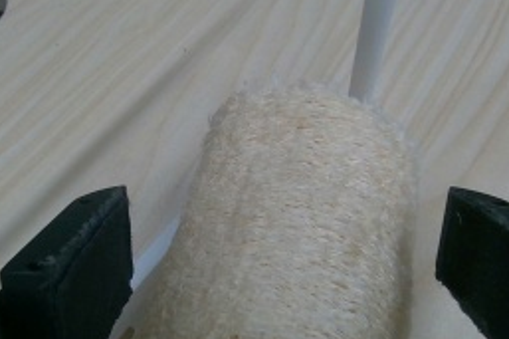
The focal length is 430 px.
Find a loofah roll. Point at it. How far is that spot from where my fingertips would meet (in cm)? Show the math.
Where the fingertips would meet: at (286, 211), depth ≈ 11.2 cm
Loofah roll: at (272, 330), depth ≈ 8.6 cm
Forward = object depth − fingertip depth = 8.6 − 11.2 = -2.6 cm
Right of the fingertips ≈ -0.5 cm
Down from the fingertips ≈ 2.2 cm
Distance = √(forward² + right² + down²) = √((-2.6)² + (-0.5)² + 2.2²) = 3.4 cm
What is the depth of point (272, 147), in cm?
10.4
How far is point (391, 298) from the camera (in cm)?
9.5
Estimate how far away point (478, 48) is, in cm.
19.9
